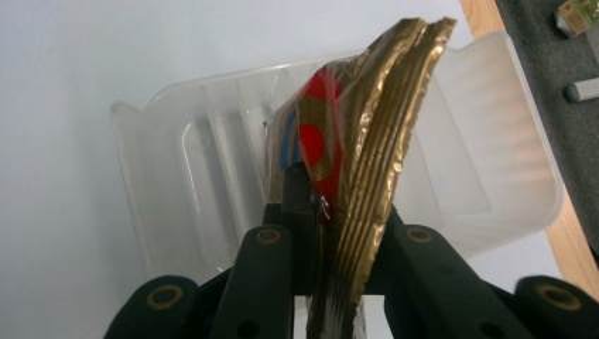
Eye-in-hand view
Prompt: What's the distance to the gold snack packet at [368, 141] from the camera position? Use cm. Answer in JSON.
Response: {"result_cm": 6.7}

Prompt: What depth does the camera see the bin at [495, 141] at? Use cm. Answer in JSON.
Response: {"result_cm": 20.7}

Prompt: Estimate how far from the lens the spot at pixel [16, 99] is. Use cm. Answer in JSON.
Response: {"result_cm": 22.8}

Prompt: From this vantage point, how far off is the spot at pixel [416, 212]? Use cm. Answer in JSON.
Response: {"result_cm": 25.8}

